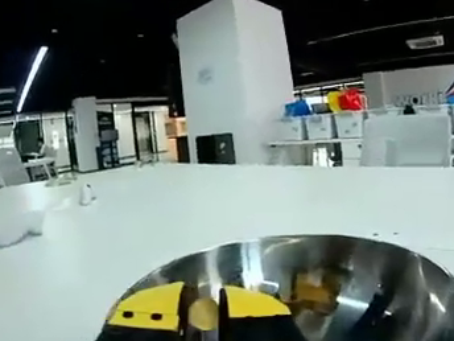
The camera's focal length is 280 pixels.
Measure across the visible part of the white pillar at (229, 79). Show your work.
Physical span ≈ 144.7 cm
Edge pixels: (182, 84), (291, 73)
Apparent span = sqrt((291 - 182)^2 + (84 - 73)^2) = 110 px
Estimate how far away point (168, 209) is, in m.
0.688
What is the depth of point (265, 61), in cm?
316.5
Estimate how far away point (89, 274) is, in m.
0.355
